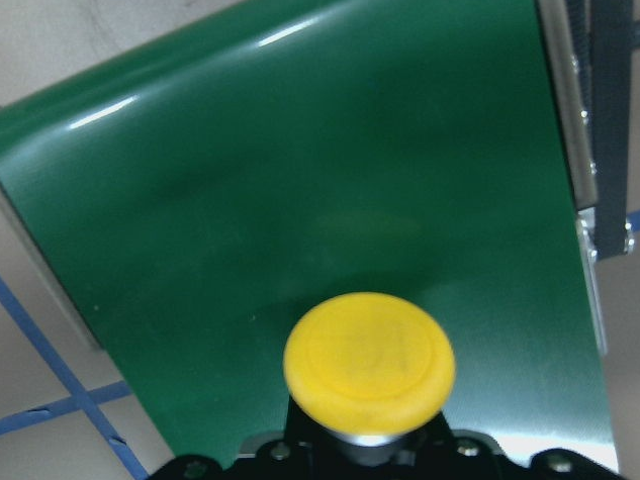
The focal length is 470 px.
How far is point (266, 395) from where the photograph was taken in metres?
0.160

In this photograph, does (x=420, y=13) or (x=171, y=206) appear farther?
(x=171, y=206)

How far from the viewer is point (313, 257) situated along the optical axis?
13.8 cm

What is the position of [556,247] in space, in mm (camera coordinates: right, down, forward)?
(68, 2, 134)

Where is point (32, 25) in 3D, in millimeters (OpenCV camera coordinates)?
(-115, -86, 187)

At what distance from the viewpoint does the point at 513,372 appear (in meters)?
0.152

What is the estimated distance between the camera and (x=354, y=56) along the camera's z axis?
0.116m

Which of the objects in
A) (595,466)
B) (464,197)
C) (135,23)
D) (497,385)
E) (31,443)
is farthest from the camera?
(31,443)

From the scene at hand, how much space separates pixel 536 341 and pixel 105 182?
13.8 cm

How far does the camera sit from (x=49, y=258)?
0.142 meters

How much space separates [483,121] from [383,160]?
0.090ft

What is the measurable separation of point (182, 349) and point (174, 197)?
52 mm

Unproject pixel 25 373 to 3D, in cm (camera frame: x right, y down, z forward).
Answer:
(-16.3, 7.4, 26.0)

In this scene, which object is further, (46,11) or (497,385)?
(46,11)

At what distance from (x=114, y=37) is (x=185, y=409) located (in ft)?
0.479

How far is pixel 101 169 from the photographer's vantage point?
0.130 m

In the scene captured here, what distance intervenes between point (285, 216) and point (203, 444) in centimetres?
9.4

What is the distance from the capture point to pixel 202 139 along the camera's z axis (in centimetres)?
12.6

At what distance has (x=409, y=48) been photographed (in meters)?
0.114

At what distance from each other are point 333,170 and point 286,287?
0.129 feet

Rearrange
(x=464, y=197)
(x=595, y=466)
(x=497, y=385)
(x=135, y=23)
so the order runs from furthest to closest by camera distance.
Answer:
(x=135, y=23) → (x=497, y=385) → (x=464, y=197) → (x=595, y=466)

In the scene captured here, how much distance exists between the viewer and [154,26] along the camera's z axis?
184 millimetres

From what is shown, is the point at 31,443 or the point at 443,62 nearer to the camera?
the point at 443,62
